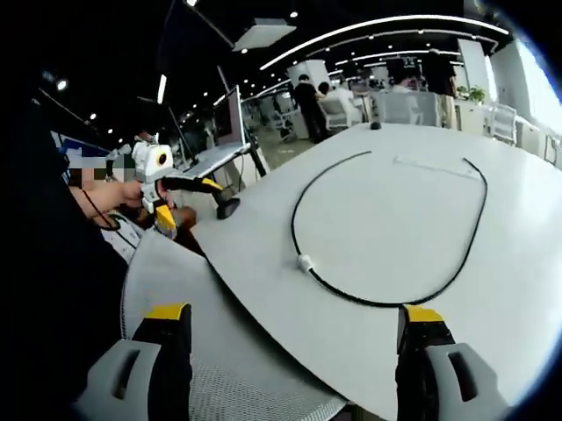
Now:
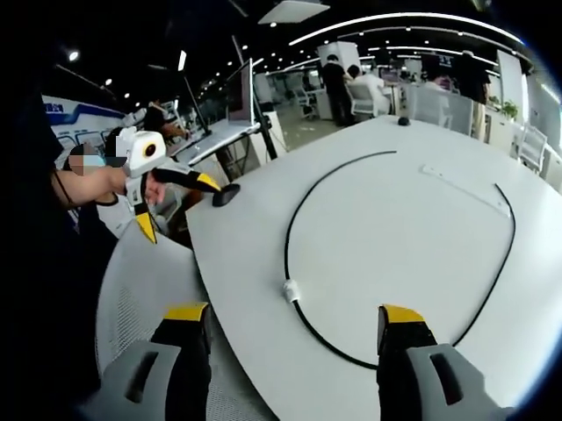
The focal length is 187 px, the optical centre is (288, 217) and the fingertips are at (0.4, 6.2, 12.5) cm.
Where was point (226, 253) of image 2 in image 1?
[238, 252]
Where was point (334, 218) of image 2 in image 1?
[329, 210]
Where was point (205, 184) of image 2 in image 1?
[210, 186]
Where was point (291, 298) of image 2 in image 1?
[307, 268]
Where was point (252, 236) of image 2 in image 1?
[260, 235]
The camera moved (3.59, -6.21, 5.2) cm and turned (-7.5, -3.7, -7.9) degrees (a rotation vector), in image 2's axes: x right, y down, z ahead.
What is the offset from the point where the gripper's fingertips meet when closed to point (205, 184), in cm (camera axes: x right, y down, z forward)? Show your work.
In image 1: (210, 186)
Lens distortion: too large to triangulate
Estimated depth ≈ 30.0 cm
Right of the camera ≈ -14.7 cm
Down from the camera ≈ -5.9 cm
From the fingertips = (right, down, depth) − fingertips = (-14.7, -5.9, 30.0) − (0.4, 6.2, 12.5) = (-15.1, -12.1, 17.5) cm
Between the fingers? no
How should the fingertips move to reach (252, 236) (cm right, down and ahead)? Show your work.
In image 1: (260, 235)
Lens distortion: small
Corrected for the turn = (260, 235) rotated by (7.5, 3.7, 7.9) degrees = (272, 207)
Parallax in y = 207 − 236 = -29 px
Pixels from centre = 207 − 217 = -10 px
Depth = (focal length × move down − pixels from centre × move ahead) ÷ parallax = (187 × (-6.21) − (-10) × 5.2) ÷ (-29) = (-1161.27 − (-52)) ÷ (-29) = -1109.27 ÷ (-29) = 38.3 cm
Right of the camera ≈ -7.6 cm
Down from the camera ≈ 3.9 cm
From the fingertips = (right, down, depth) − fingertips = (-7.6, 3.9, 38.3) − (0.4, 6.2, 12.5) = (-8.0, -2.3, 25.8) cm
Between the fingers? no
